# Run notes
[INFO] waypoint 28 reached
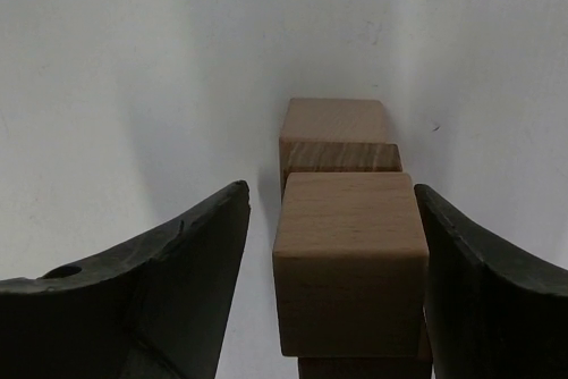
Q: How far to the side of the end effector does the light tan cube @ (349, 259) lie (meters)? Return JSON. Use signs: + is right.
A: {"right_m": 0.007}
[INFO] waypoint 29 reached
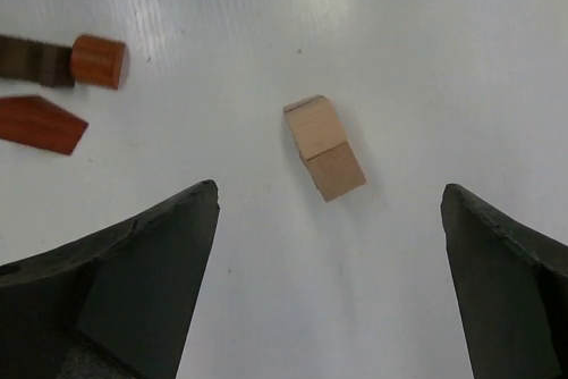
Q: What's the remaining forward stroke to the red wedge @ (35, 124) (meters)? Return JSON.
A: {"value_m": 0.119}
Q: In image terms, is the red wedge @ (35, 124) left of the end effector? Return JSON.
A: {"value": true}
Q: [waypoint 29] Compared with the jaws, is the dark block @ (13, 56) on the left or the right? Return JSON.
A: {"value": "left"}
